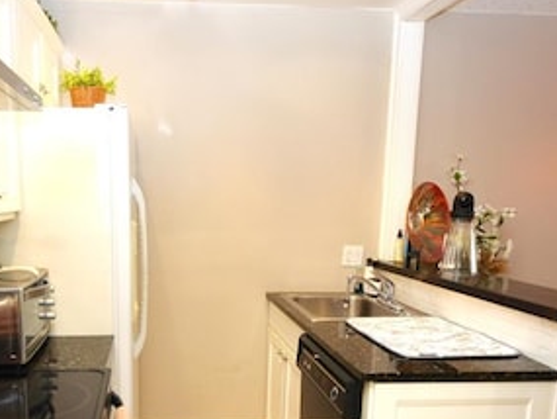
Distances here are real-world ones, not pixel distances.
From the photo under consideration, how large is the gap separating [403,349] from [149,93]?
1.87 metres

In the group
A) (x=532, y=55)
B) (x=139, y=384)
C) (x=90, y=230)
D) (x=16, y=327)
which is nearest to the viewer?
(x=16, y=327)

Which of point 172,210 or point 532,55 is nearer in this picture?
point 172,210

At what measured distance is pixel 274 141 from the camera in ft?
9.89

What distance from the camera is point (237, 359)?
298 cm

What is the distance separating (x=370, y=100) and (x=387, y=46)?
307 mm

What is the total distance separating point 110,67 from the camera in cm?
275

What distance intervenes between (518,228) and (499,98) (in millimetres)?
757

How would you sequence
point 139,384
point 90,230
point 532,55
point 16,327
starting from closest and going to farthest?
1. point 16,327
2. point 90,230
3. point 139,384
4. point 532,55

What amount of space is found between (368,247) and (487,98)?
106 centimetres

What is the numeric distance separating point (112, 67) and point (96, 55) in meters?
0.10

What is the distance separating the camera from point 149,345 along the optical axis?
2829mm

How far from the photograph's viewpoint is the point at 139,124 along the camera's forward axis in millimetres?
2797

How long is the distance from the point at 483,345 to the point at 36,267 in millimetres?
1736

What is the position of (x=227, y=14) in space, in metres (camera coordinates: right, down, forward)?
(-0.31, -1.04, 2.92)

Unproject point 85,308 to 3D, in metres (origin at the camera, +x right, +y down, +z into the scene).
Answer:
(-0.81, 0.41, 1.97)

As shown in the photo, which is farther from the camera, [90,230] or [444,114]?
[444,114]

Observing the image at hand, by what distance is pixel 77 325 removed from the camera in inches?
77.1

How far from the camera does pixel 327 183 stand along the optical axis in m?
3.11

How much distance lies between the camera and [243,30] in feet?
9.69

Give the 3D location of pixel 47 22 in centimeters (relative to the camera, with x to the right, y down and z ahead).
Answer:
(-104, -83, 222)

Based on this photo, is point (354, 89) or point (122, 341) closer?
point (122, 341)

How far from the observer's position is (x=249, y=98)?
2.97 metres
